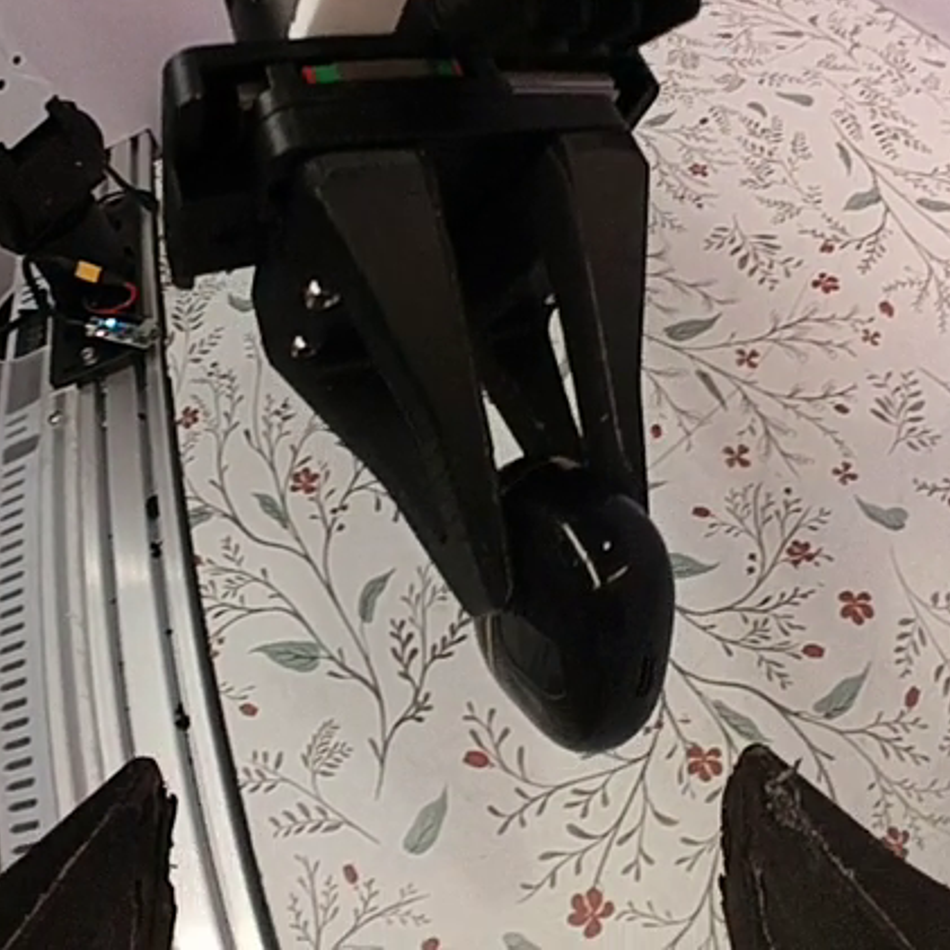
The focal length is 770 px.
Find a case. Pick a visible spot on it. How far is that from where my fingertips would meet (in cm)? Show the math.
Where the fingertips would meet: at (446, 797), depth ≈ 9.3 cm
Case: at (581, 612), depth ≈ 11.5 cm
Ahead = object depth − fingertip depth = 11.5 − 9.3 = 2.2 cm
Right of the fingertips ≈ 2.1 cm
Down from the fingertips ≈ -2.0 cm
Straight-line distance = √(ahead² + right² + down²) = √(2.2² + 2.1² + (-2.0)²) = 3.6 cm
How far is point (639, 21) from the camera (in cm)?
10.1
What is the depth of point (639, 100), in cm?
15.2
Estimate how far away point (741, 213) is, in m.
0.450
